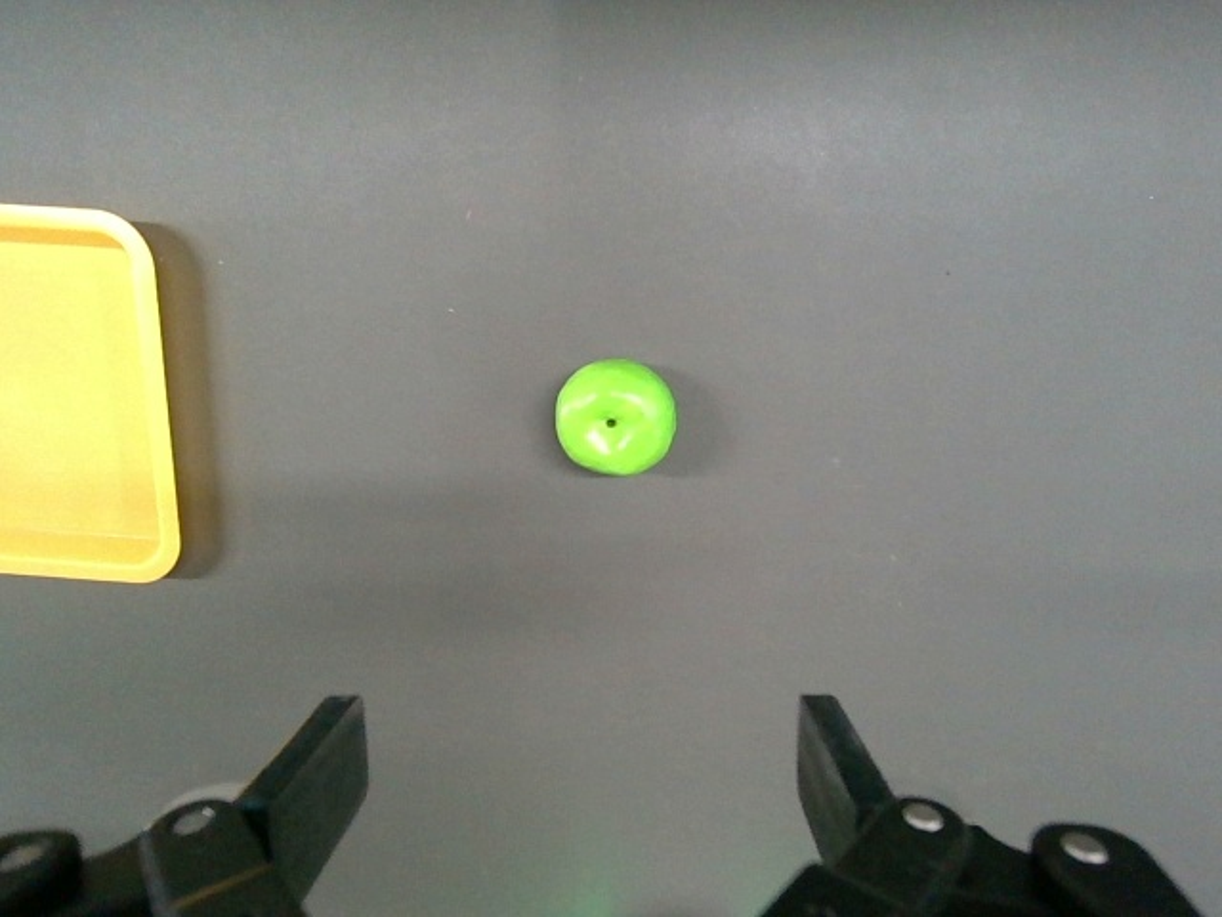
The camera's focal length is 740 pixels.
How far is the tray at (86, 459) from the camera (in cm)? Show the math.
Physical span ≈ 26.4 cm
Edge pixels: (89, 211), (89, 577)
Span in pixels = 577 - 211 = 366 px
Depth = focal length * physical span / span in pixels = 740 * 26.4 / 366 = 53.4 cm
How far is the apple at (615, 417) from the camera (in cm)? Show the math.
Physical span ≈ 7.6 cm
Edge pixels: (556, 417), (674, 417)
Span in pixels = 674 - 556 = 118 px
Depth = focal length * physical span / span in pixels = 740 * 7.6 / 118 = 47.7 cm
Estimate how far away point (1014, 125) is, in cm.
47.0
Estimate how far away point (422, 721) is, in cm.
59.6
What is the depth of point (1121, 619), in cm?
54.9
